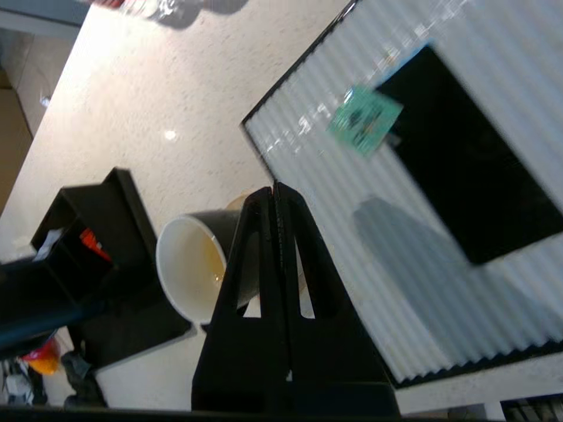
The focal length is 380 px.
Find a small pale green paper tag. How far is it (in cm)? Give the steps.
Location: (367, 113)
Opposite edges: (348, 143), (380, 93)
Size in pixels = √((380 − 348)² + (143 − 93)²) = 59 px
True size ≈ 2.1 cm
Distance = focal length × true size ÷ size in pixels = 380 × 2.1 ÷ 59 = 13.5 cm
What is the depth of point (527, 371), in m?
0.245
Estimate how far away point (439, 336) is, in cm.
13.4
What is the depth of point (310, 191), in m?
0.159
